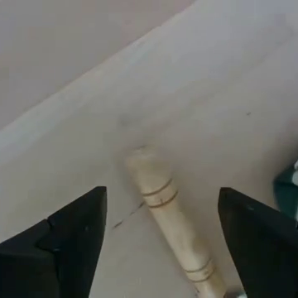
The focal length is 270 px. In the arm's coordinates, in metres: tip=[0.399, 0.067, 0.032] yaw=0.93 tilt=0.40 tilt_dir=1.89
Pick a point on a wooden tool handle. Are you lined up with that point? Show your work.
Wooden tool handle: pixel (166, 216)
Spot straight below the gripper: (144, 188)
Gap right in the image ≈ 0.011 m
Gap up in the image ≈ -0.014 m
Image right, in the arm's axes = (cos(yaw), sin(yaw)) = (cos(0.93), sin(0.93)) = (0.598, 0.802)
Image up, in the arm's axes = (-sin(yaw), cos(yaw)) = (-0.802, 0.598)
Move = gap right × image right + gap up × image up = 0.011 × (0.598, 0.802) + (-0.014) × (-0.802, 0.598) = (0.018, 0.000) m
New position = tip + move = (0.399, 0.067) + (0.018, 0.000) = (0.417, 0.067) m
Length of the move = √(0.018² + 0.000²) = 0.018 m
Lined up (within 0.02 m)? 0.018 < 0.02, so yes
